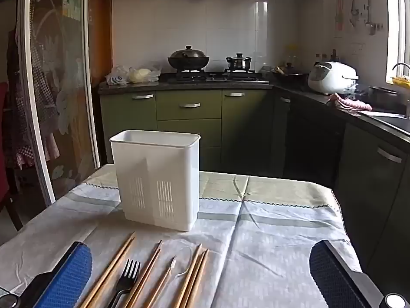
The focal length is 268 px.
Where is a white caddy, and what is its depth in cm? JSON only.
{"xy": [158, 178], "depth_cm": 42.1}
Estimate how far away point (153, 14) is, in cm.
200.7
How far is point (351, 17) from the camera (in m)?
1.478
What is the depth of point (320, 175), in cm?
131.5
